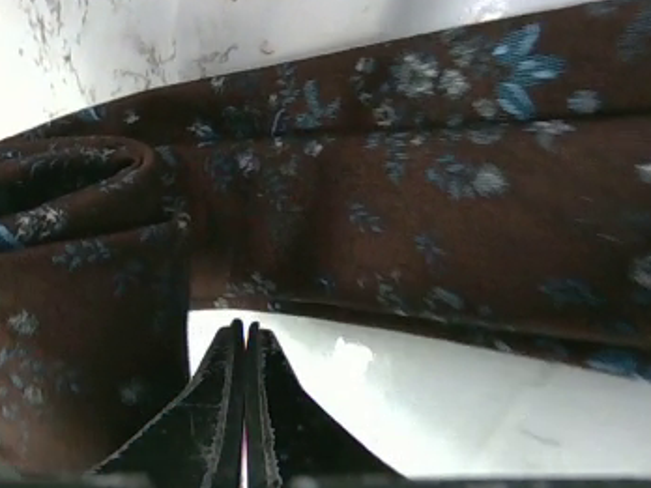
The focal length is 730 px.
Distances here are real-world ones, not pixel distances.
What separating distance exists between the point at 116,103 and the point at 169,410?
0.07m

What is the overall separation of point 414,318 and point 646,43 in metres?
0.06

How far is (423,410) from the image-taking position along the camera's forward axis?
146 millimetres

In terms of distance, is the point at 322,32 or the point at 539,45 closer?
the point at 539,45

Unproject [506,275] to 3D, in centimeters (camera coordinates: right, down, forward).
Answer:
(2.7, 0.5, 11.4)

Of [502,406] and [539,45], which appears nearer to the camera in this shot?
[539,45]

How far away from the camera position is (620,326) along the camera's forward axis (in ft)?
0.35

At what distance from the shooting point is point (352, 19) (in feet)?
0.41

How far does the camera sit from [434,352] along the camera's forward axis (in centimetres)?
14.0

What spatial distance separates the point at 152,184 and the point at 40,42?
7.9cm

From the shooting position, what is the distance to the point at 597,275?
0.349ft

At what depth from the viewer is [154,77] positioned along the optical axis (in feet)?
0.51

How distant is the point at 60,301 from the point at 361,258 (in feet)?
0.17

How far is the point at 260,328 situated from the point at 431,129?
5.2 cm

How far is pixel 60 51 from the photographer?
16.9 cm

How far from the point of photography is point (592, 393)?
126 millimetres

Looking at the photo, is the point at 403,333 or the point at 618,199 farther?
the point at 403,333

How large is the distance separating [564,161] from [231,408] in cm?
5.7

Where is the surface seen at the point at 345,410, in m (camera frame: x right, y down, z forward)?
(0.004, 0.036, 0.157)

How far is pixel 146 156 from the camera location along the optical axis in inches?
4.62

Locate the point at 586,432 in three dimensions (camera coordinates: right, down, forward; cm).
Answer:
(4.4, 3.2, 12.9)
